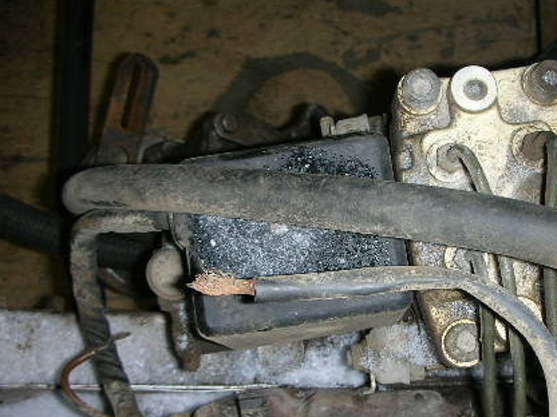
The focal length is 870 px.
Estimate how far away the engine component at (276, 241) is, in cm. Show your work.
Edge pixels: (189, 274), (403, 241)
Actual span ≈ 10.3 cm
Span in the image = √((403 - 189)² + (274 - 241)²) = 217 px
Distance from the camera = focal length · actual span / span in the image = 870 · 10.3 / 217 = 41.3 cm
